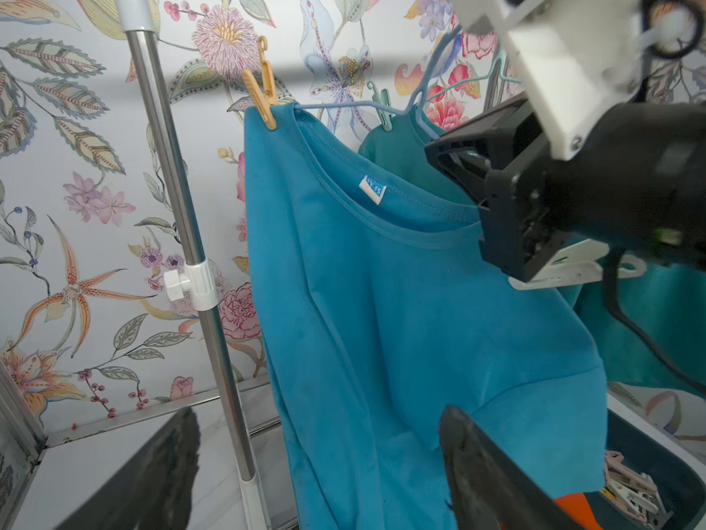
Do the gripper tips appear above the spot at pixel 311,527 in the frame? Yes.
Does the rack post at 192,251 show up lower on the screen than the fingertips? No.
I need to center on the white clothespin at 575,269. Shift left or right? Right.
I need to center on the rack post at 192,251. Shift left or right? Left.
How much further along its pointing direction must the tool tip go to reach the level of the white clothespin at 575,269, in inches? 3.6 in.
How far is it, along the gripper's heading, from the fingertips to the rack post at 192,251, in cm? 20.6 cm.
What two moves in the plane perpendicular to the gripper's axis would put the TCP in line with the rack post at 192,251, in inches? Left 5.0 in, then down 1.8 in.
